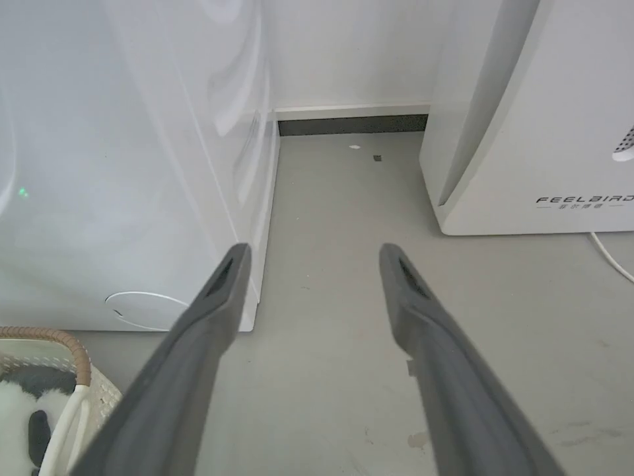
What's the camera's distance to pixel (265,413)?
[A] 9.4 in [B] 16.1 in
B
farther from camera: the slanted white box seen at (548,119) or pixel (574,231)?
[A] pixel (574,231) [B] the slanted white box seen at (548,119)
A
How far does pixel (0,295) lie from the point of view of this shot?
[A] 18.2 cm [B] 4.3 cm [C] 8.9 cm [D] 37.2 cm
D
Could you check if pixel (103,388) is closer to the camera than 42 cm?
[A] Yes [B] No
A
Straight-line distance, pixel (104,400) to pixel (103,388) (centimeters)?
1.3 cm
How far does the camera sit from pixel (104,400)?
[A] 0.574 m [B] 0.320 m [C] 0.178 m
B
